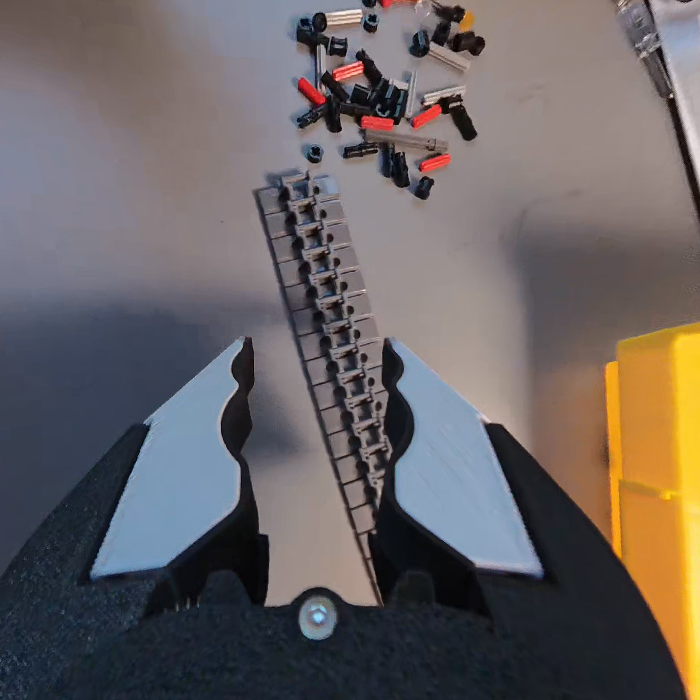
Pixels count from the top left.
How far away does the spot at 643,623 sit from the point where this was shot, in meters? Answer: 0.055 m, roughly.
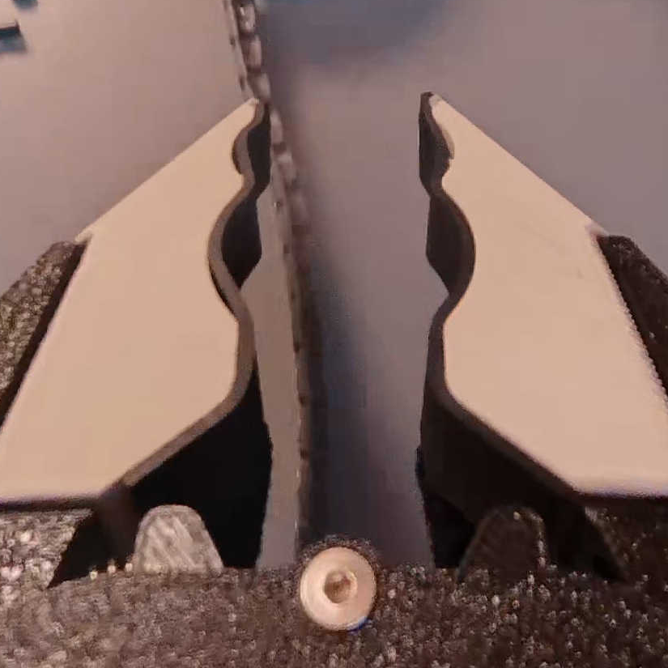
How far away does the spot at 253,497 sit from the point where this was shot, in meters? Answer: 0.188 m, roughly.
